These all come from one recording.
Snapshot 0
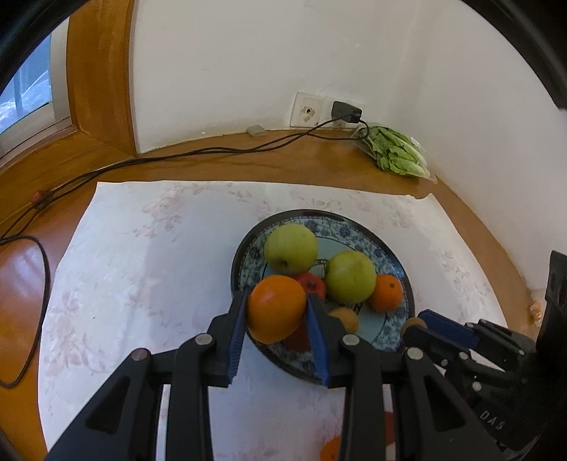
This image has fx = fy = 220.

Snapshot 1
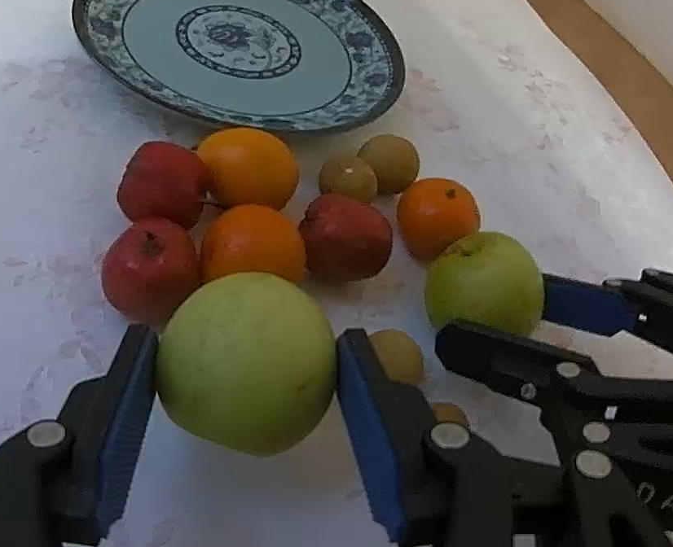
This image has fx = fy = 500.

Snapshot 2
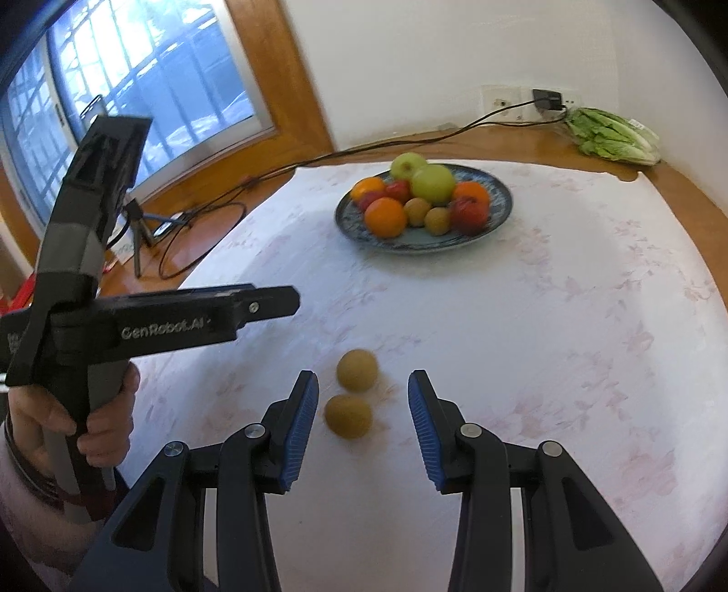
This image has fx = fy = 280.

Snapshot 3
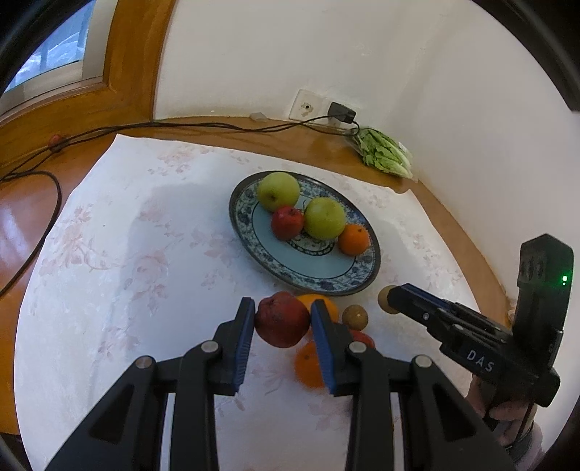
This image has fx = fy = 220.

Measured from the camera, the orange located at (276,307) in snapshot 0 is 10.6 centimeters away.
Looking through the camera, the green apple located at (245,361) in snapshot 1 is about 10.4 centimeters away.
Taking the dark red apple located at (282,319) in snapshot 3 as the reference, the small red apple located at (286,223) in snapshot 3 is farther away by 9.3 centimeters.
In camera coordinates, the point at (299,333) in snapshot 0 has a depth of 13.6 centimeters.
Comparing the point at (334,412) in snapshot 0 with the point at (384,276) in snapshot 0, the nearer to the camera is the point at (334,412) in snapshot 0.
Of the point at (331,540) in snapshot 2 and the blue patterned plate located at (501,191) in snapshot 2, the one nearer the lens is the point at (331,540) in snapshot 2.
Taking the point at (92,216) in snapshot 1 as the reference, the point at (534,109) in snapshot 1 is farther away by 15.8 centimeters.
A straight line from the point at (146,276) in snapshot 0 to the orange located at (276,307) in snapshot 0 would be 12.8 centimeters long.
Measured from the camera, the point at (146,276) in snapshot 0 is 16.5 centimeters away.
